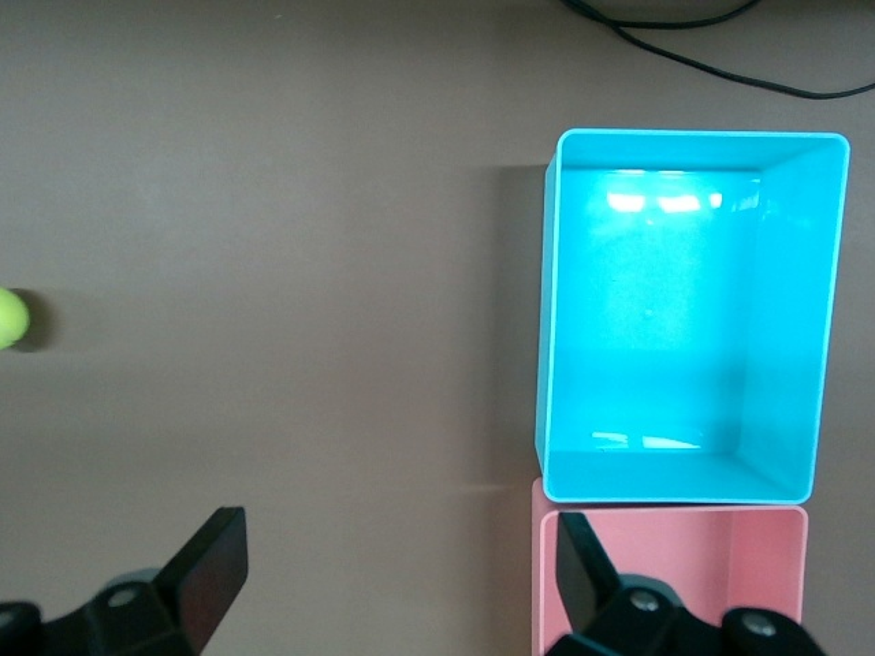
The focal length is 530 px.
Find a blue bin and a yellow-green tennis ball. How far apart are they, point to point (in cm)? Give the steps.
Blue bin: pixel (691, 242), depth ≈ 54.0 cm
Yellow-green tennis ball: pixel (14, 310), depth ≈ 51.5 cm
Gap across the image ≈ 68.0 cm
Depth gap = 54.0 - 51.5 = 2.5 cm
Distance = √(gap across the image² + depth gap²) = √(68.0² + 2.5²) = 68.0 cm
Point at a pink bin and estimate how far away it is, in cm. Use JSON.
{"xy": [728, 556], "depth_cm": 57.6}
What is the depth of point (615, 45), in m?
0.52
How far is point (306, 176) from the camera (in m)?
0.54
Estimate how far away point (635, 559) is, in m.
0.58
